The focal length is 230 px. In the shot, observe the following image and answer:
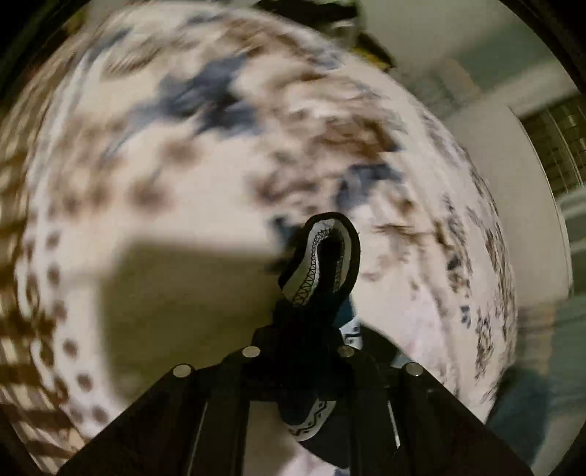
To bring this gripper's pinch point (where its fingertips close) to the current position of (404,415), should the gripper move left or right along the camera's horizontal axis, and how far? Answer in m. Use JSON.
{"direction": "right", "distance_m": 0.035}

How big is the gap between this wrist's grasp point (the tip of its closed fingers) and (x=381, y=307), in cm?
7.4

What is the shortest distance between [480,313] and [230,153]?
519mm

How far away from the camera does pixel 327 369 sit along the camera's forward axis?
0.269 ft

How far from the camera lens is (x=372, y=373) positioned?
0.065 metres

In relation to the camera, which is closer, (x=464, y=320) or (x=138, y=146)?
(x=138, y=146)

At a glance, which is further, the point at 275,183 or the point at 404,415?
the point at 275,183

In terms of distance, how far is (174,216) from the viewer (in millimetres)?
130

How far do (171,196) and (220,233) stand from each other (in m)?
0.043

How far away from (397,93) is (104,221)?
534 mm

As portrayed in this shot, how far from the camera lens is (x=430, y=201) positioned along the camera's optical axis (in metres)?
0.262

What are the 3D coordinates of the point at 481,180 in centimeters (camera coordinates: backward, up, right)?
(-78.6, 32.5, 91.7)

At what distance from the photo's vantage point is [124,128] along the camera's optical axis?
0.383 feet

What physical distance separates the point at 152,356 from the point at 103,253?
7.0 centimetres

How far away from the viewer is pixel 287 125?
0.651ft

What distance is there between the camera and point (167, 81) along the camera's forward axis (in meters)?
0.141

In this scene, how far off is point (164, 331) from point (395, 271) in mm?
181

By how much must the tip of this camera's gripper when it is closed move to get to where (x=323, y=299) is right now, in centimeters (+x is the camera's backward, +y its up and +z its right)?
(2.1, 0.8, 1.4)

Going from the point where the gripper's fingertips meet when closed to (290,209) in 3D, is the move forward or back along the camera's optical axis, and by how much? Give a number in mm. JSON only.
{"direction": "forward", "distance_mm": 47}

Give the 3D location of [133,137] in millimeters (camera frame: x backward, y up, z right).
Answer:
(-120, 82, -121)

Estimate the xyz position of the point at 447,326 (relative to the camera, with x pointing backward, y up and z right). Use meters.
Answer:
(-0.221, -0.100, 0.190)

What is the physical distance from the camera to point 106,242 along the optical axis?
102 millimetres

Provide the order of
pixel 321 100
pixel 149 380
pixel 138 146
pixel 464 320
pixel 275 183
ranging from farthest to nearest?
pixel 464 320 → pixel 321 100 → pixel 275 183 → pixel 138 146 → pixel 149 380

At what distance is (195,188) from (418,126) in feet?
1.406

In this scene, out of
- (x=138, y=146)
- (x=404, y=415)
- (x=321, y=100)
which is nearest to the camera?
(x=404, y=415)

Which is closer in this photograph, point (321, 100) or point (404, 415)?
point (404, 415)

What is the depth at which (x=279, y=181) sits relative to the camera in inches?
7.02
